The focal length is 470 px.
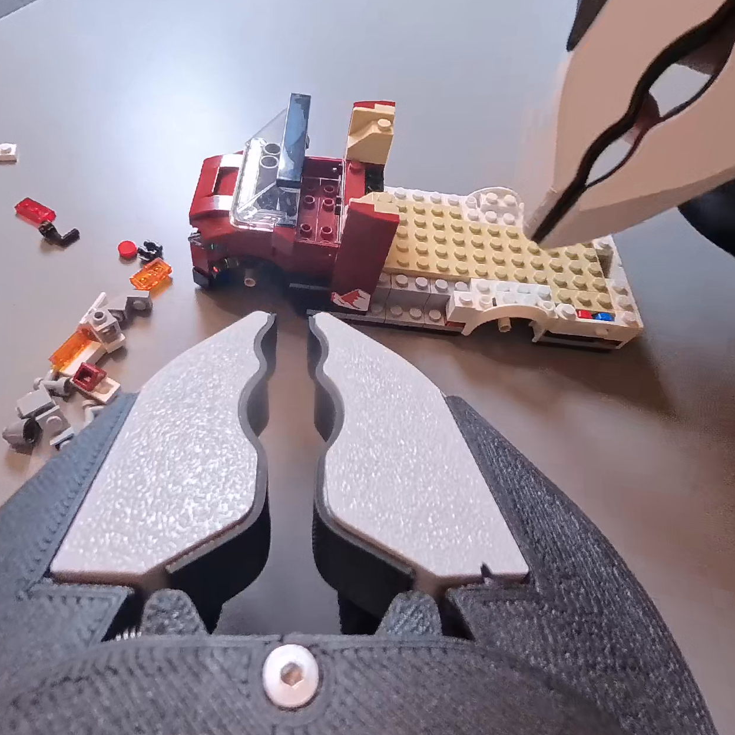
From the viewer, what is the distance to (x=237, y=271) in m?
0.20

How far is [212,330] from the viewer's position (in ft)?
0.60

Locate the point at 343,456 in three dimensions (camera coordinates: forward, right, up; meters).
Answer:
(0.083, -0.005, -0.015)

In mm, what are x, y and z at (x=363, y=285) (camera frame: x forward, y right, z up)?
(177, -4, 32)

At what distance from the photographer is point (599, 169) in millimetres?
278

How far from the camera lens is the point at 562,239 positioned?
17.2cm

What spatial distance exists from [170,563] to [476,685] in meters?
0.04

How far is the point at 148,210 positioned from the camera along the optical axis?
0.20 meters

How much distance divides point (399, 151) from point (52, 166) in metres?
0.18

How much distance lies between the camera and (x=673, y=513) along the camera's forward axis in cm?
18.9

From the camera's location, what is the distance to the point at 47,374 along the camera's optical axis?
154 millimetres

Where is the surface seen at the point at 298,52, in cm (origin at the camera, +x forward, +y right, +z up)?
(29.5, -4.7, 20.5)

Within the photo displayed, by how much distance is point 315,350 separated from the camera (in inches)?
4.59

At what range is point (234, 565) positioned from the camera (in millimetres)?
70
